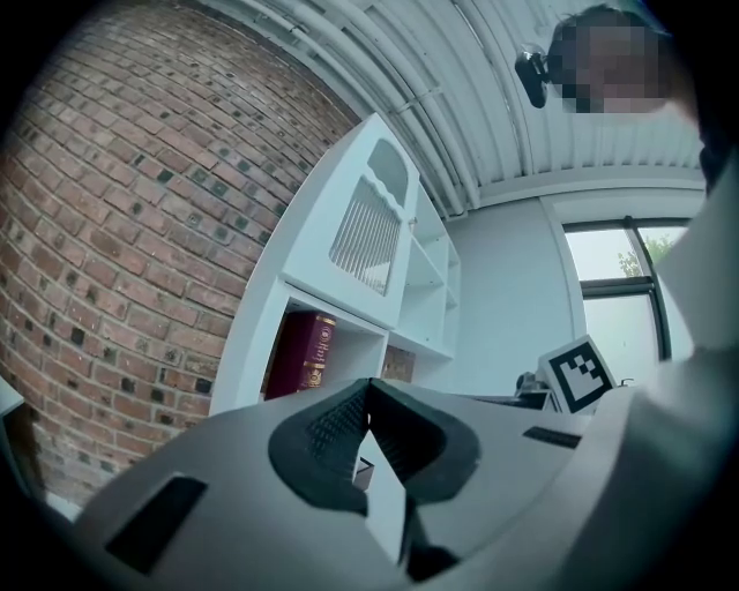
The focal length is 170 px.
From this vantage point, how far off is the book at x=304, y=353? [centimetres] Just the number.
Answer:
26.7
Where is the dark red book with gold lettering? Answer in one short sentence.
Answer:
The book is in the open compartment below the glass door of the white cabinet.
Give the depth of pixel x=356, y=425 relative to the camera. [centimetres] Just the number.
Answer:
8.8
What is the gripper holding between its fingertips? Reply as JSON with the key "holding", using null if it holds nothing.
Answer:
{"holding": null}
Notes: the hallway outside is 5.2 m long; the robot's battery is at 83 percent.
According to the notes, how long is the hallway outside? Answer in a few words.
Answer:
5.2 m long
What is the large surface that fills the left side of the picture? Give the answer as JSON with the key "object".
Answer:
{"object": "brick wall"}
